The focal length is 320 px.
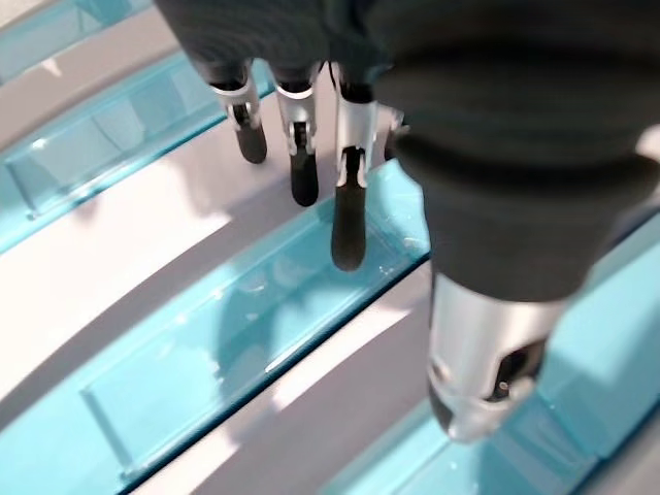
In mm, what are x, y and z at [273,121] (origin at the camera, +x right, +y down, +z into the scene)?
(-29, -86, 177)

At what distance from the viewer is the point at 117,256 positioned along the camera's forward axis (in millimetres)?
157

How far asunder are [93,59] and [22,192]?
0.351 ft

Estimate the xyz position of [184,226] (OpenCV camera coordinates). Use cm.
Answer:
(-7.2, -2.4, 16.0)

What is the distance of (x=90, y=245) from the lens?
159 mm

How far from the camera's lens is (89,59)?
20.9cm

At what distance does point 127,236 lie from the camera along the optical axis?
0.160m

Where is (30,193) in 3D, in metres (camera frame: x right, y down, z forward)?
(-0.156, -0.043, 0.168)

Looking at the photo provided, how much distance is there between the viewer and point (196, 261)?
15.3 cm

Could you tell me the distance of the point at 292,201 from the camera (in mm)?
162

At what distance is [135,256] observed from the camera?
15.6cm

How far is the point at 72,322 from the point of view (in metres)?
0.147

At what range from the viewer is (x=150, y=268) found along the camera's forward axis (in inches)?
6.05
